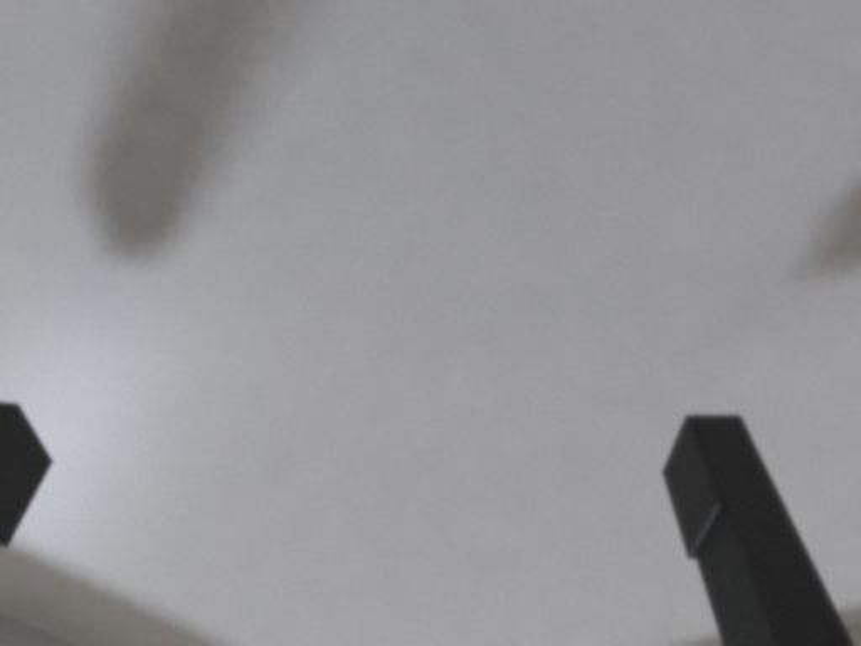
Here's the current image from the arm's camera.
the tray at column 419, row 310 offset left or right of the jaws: Right: 0.9 centimeters
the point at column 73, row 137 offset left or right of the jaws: Left: 3.4 centimeters
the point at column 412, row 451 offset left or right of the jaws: Right: 0.7 centimeters
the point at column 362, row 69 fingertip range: 4.9 centimeters
